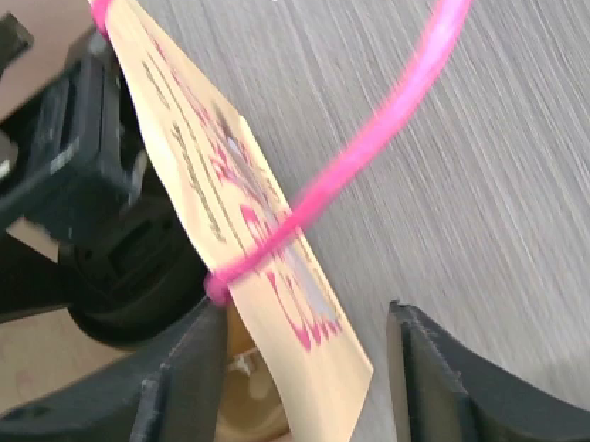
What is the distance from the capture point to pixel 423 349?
0.111 metres

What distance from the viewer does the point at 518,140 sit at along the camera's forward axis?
1.429 ft

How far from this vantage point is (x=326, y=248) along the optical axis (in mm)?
419

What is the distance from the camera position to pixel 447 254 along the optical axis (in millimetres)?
416

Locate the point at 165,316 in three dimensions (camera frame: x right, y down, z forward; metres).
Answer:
(-0.053, 0.039, 0.226)

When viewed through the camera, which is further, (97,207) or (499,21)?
(499,21)

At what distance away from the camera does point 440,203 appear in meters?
0.425

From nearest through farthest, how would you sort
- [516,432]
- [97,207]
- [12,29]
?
[516,432] → [97,207] → [12,29]

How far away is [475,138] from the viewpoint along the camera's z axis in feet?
1.433

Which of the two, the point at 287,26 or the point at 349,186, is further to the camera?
the point at 287,26

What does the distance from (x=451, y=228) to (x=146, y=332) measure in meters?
0.266

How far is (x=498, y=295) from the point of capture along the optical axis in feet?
1.340

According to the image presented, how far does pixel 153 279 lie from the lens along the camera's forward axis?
0.219 meters

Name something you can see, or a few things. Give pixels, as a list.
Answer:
- pink handle [352,159]

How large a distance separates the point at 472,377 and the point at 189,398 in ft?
0.174

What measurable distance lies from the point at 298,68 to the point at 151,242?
26.6cm

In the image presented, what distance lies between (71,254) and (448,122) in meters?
0.309

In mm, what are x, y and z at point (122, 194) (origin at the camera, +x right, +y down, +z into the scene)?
(-36, -5, 120)
